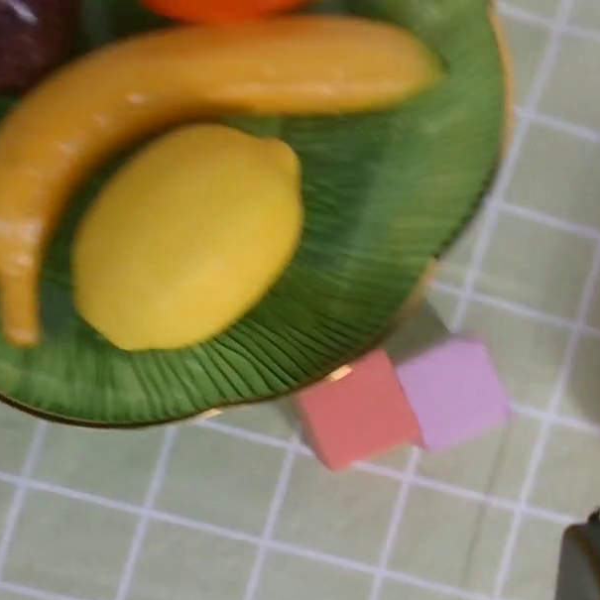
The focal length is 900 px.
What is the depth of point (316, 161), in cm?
34.6
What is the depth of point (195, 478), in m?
0.35
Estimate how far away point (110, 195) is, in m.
0.29
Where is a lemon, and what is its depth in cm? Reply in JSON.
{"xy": [188, 231], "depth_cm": 28.4}
